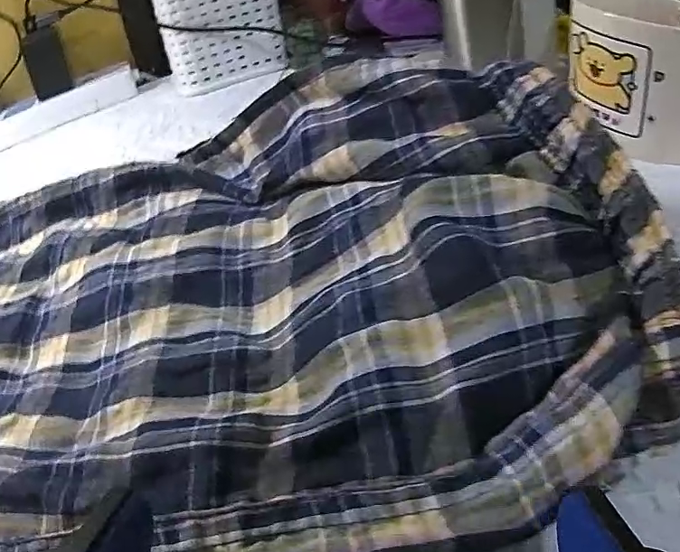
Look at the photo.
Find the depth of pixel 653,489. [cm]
12.9 centimeters
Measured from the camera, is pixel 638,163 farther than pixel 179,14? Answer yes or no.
no
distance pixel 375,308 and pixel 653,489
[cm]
9.6 centimeters
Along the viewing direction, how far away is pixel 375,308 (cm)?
15.9 centimeters
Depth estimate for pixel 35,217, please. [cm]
27.4 centimeters
